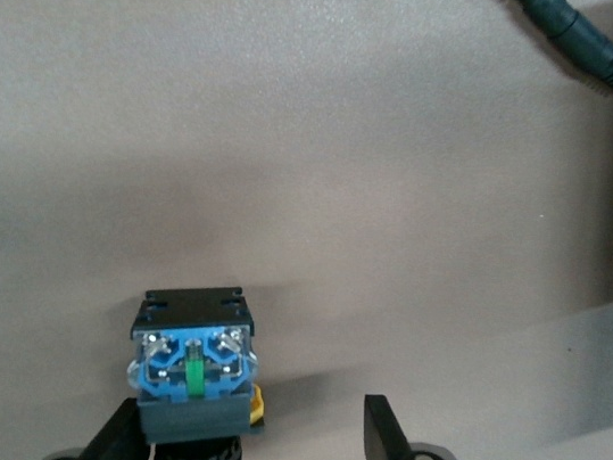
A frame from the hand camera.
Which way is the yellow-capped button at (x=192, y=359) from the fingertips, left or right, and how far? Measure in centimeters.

1.6 left

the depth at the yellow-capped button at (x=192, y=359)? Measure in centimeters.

12.7

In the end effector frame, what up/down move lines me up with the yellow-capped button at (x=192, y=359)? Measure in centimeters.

3.2 up

